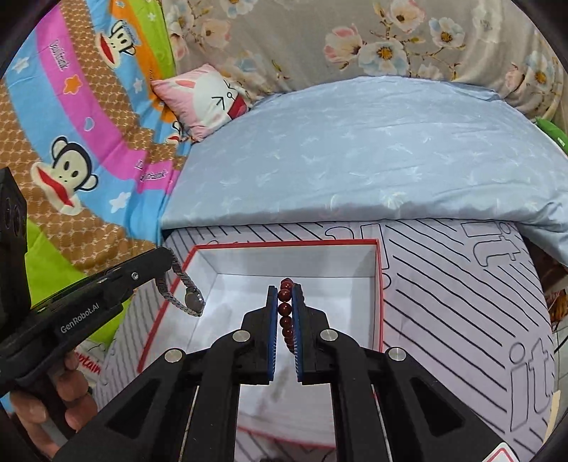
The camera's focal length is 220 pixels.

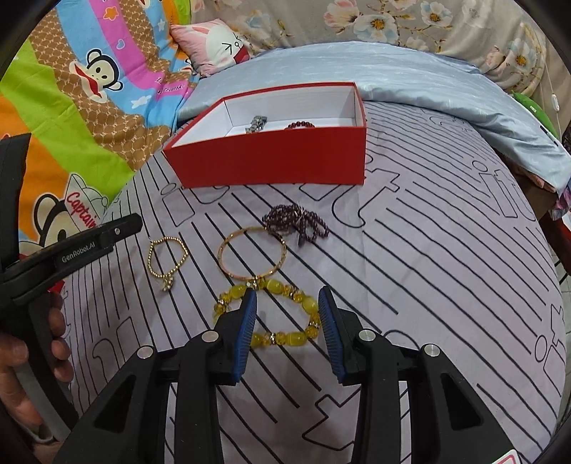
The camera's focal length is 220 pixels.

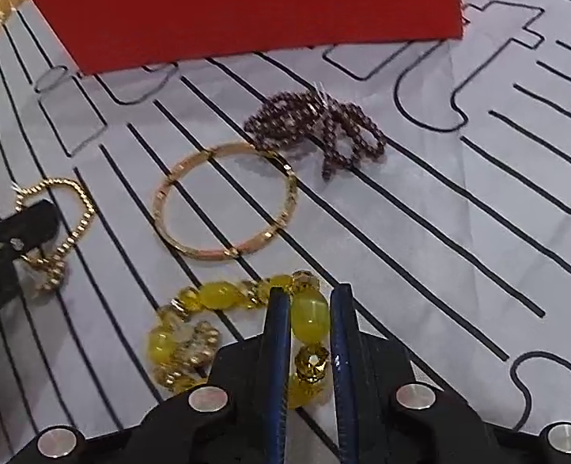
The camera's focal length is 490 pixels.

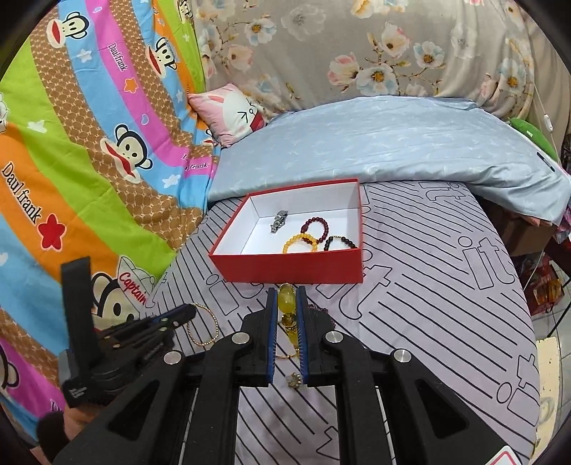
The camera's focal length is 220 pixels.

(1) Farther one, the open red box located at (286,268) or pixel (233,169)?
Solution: Pixel (233,169).
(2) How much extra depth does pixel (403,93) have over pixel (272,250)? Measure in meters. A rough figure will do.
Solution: 0.46 m.
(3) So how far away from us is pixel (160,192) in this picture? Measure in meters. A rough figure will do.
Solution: 0.57 m.
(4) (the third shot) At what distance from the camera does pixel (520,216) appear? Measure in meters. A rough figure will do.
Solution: 0.16 m.
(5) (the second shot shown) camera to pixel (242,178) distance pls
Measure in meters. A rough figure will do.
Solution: 0.24 m.
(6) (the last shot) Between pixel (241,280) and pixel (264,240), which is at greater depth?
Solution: Pixel (264,240).
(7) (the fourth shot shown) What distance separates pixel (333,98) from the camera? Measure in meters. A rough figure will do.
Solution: 1.00 m.
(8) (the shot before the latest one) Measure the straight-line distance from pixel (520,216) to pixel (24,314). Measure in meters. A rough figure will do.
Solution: 0.21 m.
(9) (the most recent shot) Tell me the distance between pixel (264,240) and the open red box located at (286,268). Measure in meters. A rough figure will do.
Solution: 0.14 m.
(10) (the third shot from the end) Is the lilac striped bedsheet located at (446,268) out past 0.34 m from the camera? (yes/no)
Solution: No.
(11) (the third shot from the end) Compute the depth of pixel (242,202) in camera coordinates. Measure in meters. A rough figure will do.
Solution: 0.23 m.
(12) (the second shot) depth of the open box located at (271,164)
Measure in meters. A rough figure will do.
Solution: 0.21 m.
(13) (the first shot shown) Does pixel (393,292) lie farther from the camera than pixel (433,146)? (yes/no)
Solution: No.
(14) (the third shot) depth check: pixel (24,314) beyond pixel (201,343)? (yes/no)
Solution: Yes.
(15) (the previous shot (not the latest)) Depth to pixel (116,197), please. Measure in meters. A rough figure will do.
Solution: 0.22 m.
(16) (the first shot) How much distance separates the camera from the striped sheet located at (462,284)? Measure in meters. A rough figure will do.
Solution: 0.19 m.
